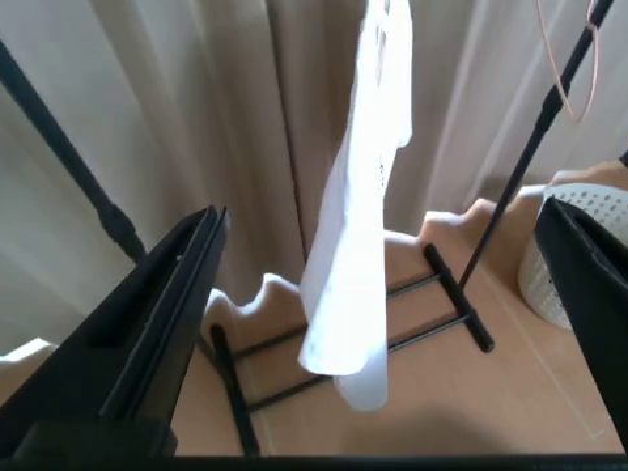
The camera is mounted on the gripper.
- pixel <268, 185> depth estimate (cm): 101
- pixel <72, 102> distance from lens (cm): 72
- camera-nearest of pixel <305, 179> and pixel <276, 373>: pixel <305, 179>
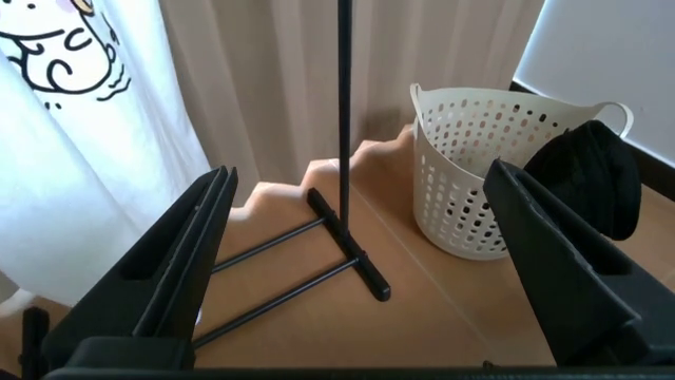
- pixel <325, 98> depth estimate (cm): 99
- pixel <656, 108> distance from lens (cm): 102
- camera-nearest of pixel <254, 169> and pixel <368, 153>: pixel <254, 169>
